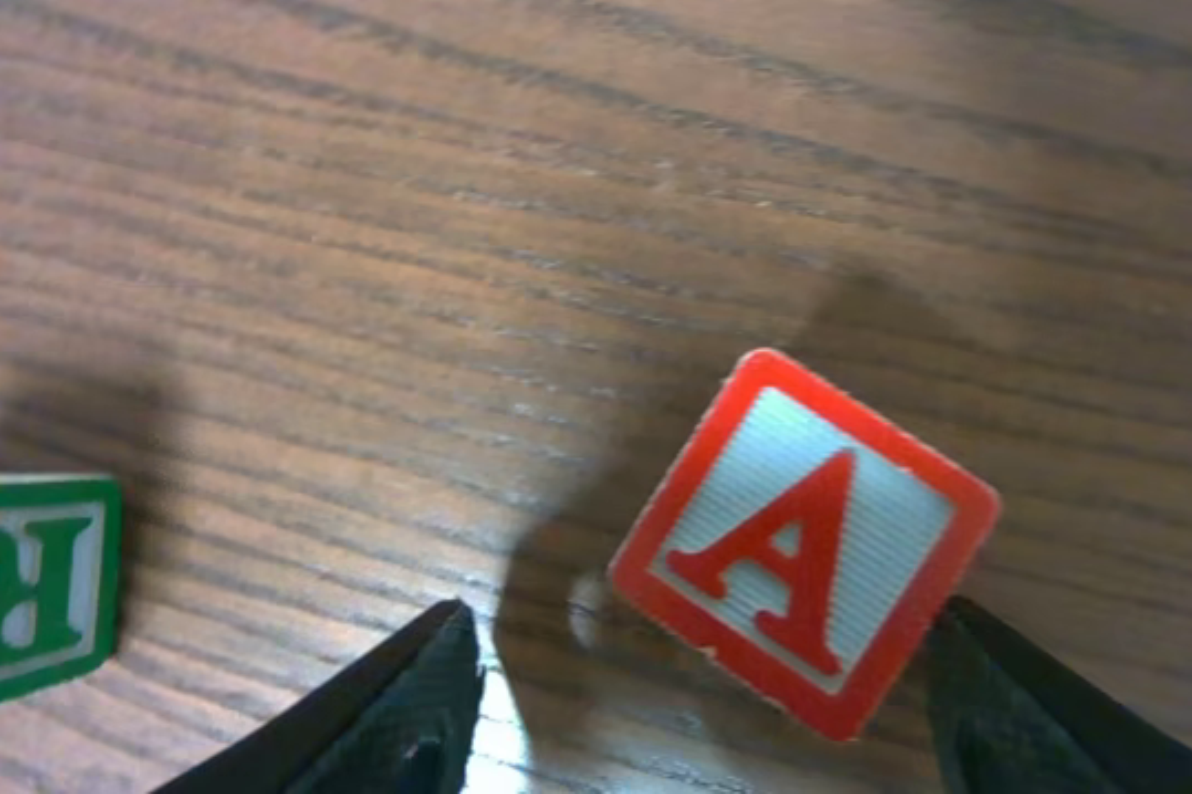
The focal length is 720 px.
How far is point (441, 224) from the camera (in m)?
0.111
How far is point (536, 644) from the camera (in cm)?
10.5
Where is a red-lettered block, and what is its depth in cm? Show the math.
Position in the image: (812, 529)
Endpoints: (677, 463), (928, 624)
Size in the image = √((928 − 677)² + (624 − 463)²) = 298 px
Actual size ≈ 2.9 cm
Distance from the camera = focal length × actual size / size in the image = 720 × 2.9 / 298 = 7.0 cm
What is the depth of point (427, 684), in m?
0.082
